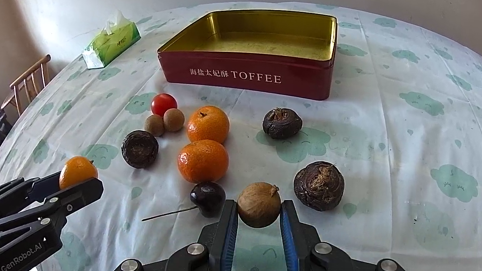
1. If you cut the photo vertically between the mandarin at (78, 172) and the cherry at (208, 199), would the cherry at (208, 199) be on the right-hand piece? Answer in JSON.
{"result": "yes"}
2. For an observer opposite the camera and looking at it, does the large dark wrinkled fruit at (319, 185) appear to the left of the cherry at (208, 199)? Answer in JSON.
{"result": "yes"}
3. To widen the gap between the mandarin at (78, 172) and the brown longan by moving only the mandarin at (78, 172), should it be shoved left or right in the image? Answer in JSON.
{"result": "left"}
